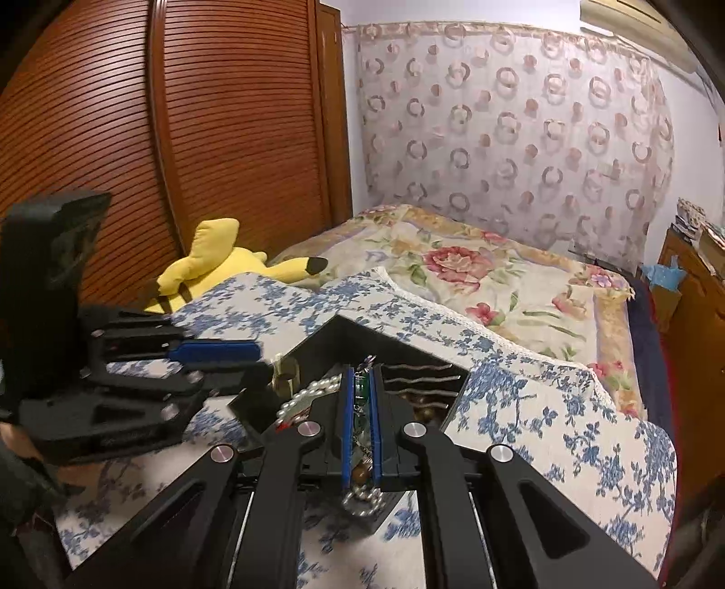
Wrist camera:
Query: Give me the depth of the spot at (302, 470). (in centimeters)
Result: It's roughly 6.5 cm from the lens.
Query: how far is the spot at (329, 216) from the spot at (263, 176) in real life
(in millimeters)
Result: approx 450 mm
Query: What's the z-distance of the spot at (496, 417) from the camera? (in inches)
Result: 8.4 in from the camera.
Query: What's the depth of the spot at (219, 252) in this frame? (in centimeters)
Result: The depth is 59.9 cm.
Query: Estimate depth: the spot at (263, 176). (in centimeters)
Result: Approximately 92.8 cm.
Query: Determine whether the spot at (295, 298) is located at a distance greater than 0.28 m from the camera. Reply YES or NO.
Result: YES
